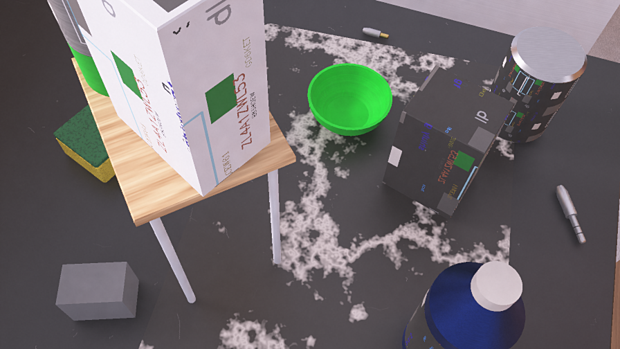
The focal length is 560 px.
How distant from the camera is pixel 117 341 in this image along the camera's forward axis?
0.501m

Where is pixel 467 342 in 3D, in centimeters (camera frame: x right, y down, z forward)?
(10.9, 11.6, 38.7)

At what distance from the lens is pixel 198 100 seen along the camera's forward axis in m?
0.281

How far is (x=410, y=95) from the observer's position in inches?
25.79

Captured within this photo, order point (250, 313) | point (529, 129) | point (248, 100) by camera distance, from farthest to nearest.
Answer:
point (529, 129), point (250, 313), point (248, 100)

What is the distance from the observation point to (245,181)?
14.33 inches

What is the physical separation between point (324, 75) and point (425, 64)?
137mm

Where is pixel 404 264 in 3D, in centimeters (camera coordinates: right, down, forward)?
(9.2, 8.7, 54.6)

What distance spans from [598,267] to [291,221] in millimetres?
307

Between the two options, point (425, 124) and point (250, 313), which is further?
point (250, 313)

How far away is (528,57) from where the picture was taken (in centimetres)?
54.2

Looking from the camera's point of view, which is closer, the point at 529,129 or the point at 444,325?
the point at 444,325

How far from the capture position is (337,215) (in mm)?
571

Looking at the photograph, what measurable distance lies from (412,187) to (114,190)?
0.307 metres

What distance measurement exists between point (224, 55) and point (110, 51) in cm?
6.8

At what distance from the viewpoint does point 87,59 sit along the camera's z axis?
0.359 m

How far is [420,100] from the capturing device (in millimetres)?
493
